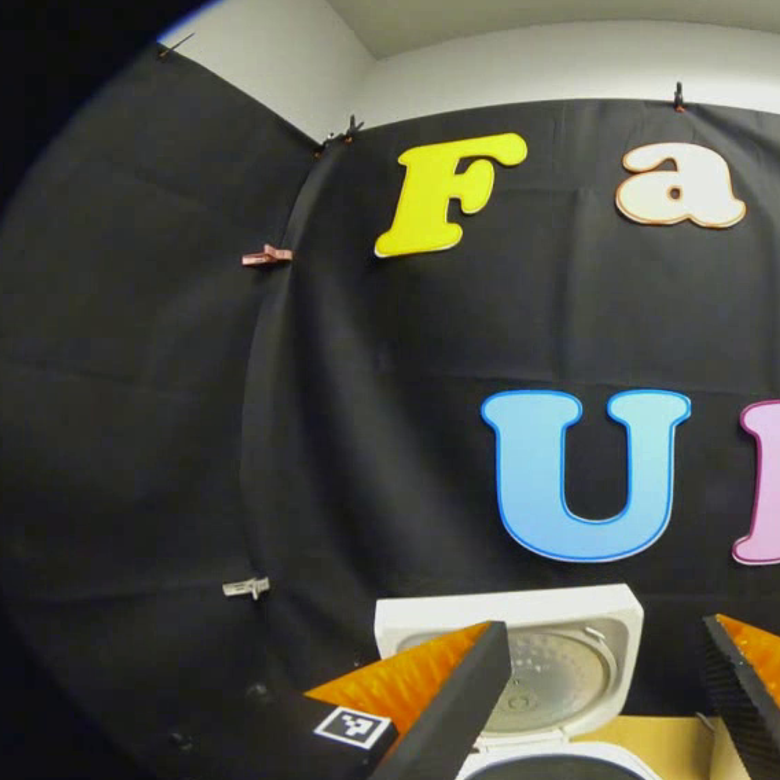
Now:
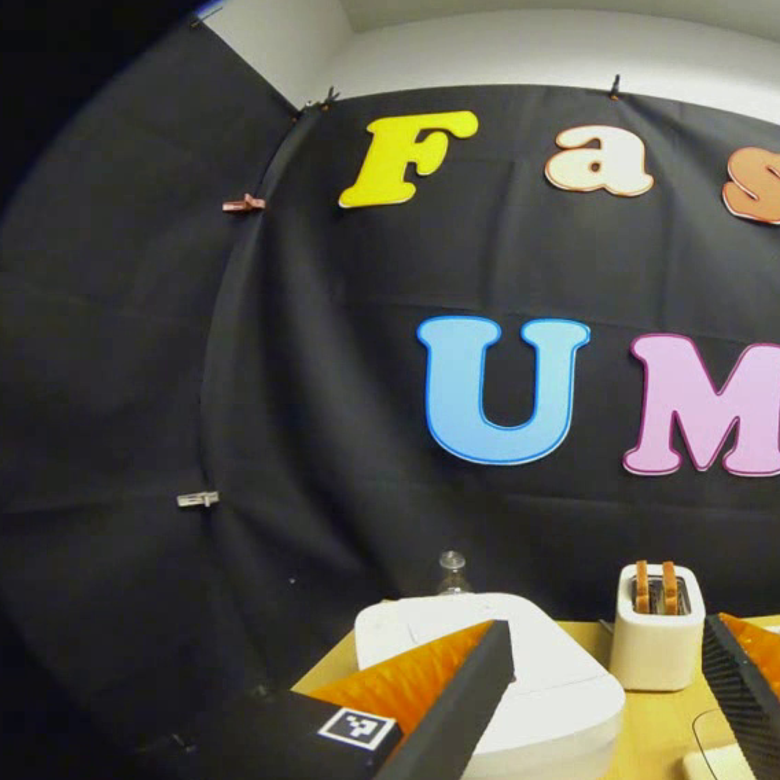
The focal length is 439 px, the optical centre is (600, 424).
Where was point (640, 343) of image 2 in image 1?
[751, 414]
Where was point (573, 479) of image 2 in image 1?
[673, 573]
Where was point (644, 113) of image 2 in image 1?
[718, 125]
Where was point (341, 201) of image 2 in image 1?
[377, 249]
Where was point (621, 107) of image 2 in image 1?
[691, 120]
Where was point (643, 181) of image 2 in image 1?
[734, 209]
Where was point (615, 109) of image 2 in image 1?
[685, 122]
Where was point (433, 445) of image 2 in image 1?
[509, 541]
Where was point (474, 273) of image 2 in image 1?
[544, 335]
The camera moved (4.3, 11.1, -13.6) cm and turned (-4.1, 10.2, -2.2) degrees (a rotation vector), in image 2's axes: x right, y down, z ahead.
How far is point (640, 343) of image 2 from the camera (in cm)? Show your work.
In image 1: (751, 414)
Lens distortion: too large to triangulate
Estimated depth ≈ 83.1 cm
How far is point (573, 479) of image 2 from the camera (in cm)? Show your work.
In image 1: (673, 573)
Lens distortion: too large to triangulate
Estimated depth ≈ 82.2 cm
